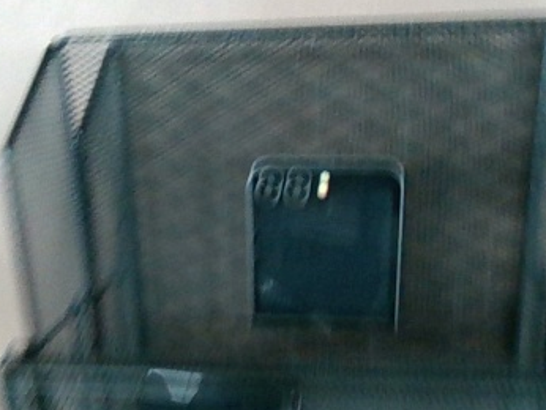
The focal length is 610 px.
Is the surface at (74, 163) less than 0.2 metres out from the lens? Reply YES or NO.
NO.

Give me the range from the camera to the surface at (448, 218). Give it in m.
0.362 metres.

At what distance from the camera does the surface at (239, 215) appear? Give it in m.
0.376 metres.

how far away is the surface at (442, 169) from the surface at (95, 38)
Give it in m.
0.206 metres.

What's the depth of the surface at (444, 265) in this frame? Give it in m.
0.369 metres.

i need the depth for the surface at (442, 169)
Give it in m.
0.356 metres.

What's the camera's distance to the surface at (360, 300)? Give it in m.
0.379 metres.

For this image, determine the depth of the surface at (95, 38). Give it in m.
0.332 metres.

